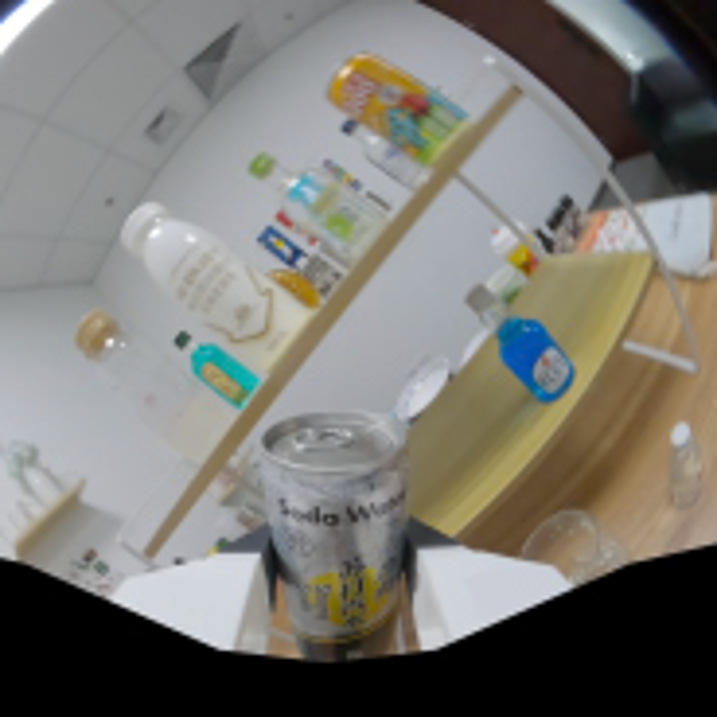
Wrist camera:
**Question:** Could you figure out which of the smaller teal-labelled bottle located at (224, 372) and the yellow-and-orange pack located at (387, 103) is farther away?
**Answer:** the smaller teal-labelled bottle

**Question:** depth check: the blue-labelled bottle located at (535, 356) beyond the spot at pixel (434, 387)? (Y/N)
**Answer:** N

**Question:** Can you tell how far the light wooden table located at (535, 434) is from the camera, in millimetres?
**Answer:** about 216 millimeters

